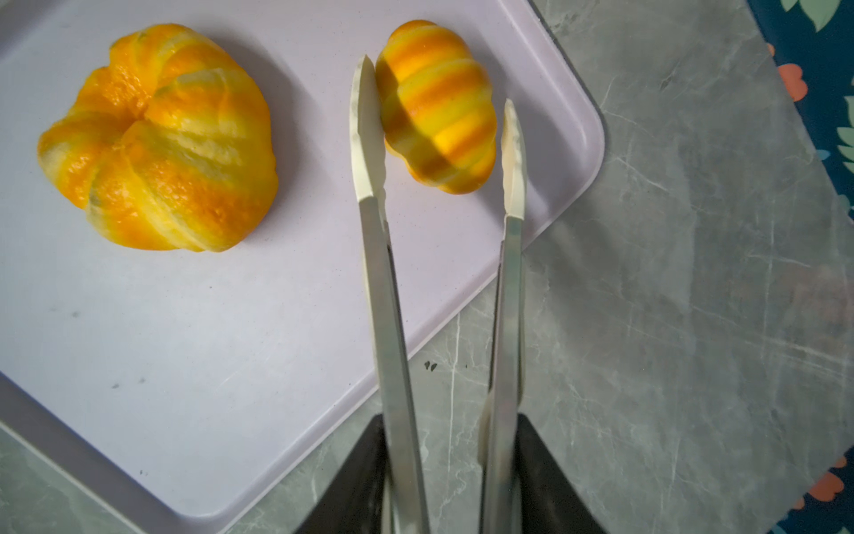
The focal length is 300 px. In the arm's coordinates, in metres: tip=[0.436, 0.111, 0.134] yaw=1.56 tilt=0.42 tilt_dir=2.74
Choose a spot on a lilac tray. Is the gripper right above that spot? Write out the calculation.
Lilac tray: at (185, 346)
Spot straight below the gripper: (415, 322)
Error right in the image ≈ -0.144 m
Error up in the image ≈ -0.008 m
Image right, in the arm's axes = (cos(yaw), sin(yaw)) = (cos(1.56), sin(1.56)) = (0.011, 1.000)
Image up, in the arm's axes = (-sin(yaw), cos(yaw)) = (-1.000, 0.011)
Move = error right × image right + error up × image up = -0.144 × (0.011, 1.000) + (-0.008) × (-1.000, 0.011) = (0.006, -0.144) m
Goal = tip + move = (0.436, 0.111) + (0.006, -0.144) = (0.442, -0.033) m
Distance to move = √(0.006² + (-0.144)²) = 0.144 m
Lined up (within 0.02 m)? 0.144 ≥ 0.02, so no
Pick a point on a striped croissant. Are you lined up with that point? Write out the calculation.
Striped croissant: at (439, 110)
Spot straight below the gripper: (415, 322)
Error right in the image ≈ 0.009 m
Error up in the image ≈ 0.112 m
Image right, in the arm's axes = (cos(yaw), sin(yaw)) = (cos(1.56), sin(1.56)) = (0.011, 1.000)
Image up, in the arm's axes = (-sin(yaw), cos(yaw)) = (-1.000, 0.011)
Move = error right × image right + error up × image up = 0.009 × (0.011, 1.000) + 0.112 × (-1.000, 0.011) = (-0.112, 0.010) m
Goal = tip + move = (0.436, 0.111) + (-0.112, 0.010) = (0.324, 0.121) m
Distance to move = √((-0.112)² + 0.010²) = 0.112 m
Lined up (within 0.02 m)? 0.112 ≥ 0.02, so no
